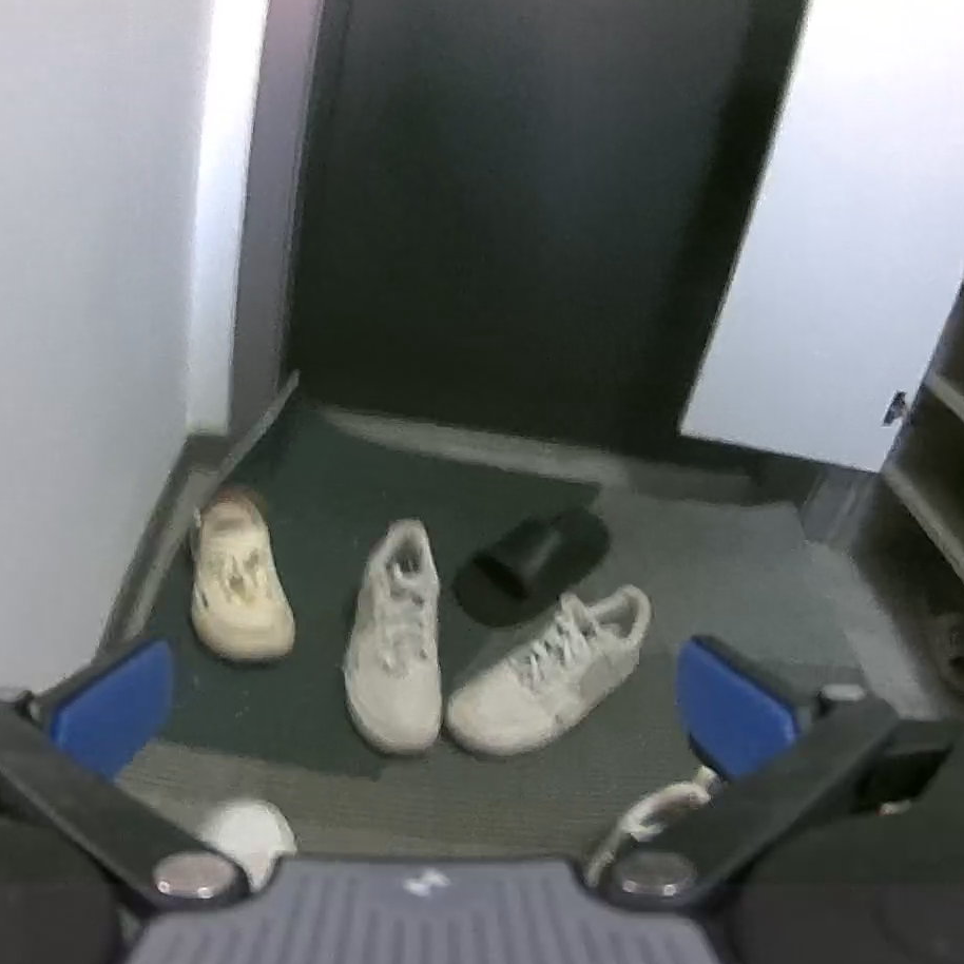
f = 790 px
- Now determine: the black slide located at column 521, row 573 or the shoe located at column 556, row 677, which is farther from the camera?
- the black slide
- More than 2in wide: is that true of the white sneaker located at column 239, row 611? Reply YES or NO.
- YES
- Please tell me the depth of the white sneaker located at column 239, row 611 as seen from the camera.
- about 32.0in
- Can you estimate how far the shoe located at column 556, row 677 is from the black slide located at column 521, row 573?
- about 7.5in
